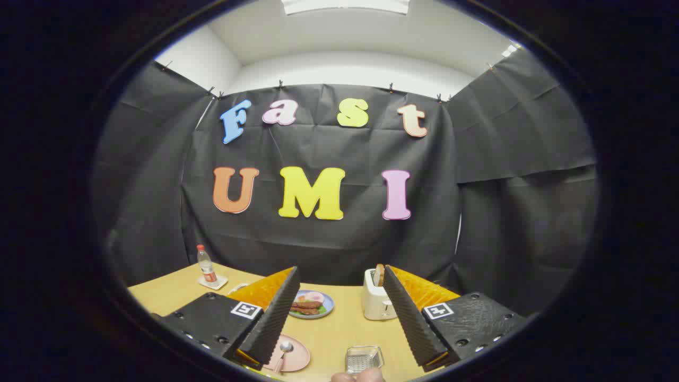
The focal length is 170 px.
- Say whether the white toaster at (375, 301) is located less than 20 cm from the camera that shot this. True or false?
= false
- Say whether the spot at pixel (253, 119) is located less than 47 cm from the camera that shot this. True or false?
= false
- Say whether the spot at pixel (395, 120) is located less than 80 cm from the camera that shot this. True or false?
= false
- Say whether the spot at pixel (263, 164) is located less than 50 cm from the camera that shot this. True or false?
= false
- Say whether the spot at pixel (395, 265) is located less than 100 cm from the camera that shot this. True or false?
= true
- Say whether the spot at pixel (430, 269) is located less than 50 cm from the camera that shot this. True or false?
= false
